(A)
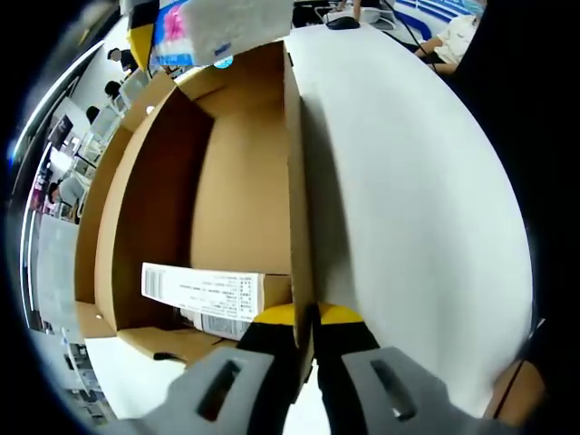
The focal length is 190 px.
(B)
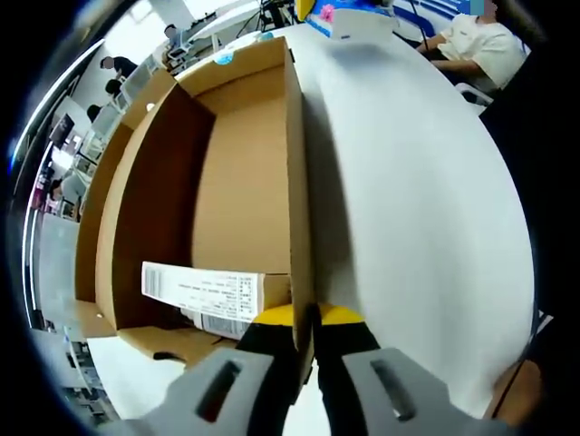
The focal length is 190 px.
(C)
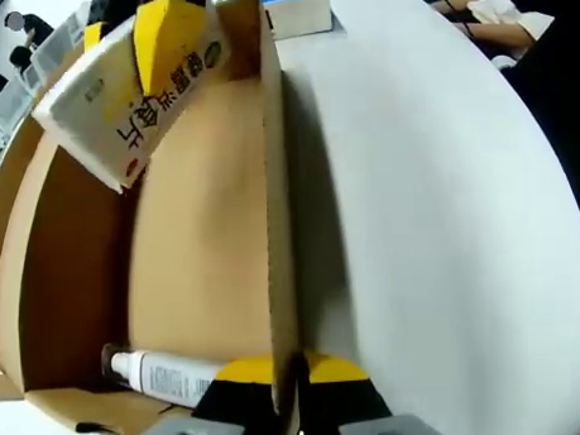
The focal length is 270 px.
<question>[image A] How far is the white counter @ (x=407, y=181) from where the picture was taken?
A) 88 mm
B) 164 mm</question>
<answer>B</answer>
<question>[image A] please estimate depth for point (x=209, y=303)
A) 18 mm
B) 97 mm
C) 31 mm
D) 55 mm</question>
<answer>B</answer>
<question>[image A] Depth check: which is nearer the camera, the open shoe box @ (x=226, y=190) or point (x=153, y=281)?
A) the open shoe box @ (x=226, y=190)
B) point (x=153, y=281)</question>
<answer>B</answer>
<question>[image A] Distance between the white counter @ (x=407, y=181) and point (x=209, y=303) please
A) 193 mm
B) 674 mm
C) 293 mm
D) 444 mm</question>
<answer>A</answer>
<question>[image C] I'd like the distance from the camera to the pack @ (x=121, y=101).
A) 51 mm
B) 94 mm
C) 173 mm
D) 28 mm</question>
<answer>B</answer>
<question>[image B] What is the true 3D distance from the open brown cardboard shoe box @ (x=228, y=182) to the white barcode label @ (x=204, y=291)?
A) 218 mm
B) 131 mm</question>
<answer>B</answer>
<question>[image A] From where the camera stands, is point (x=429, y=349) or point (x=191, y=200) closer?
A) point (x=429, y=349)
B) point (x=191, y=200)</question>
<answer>A</answer>
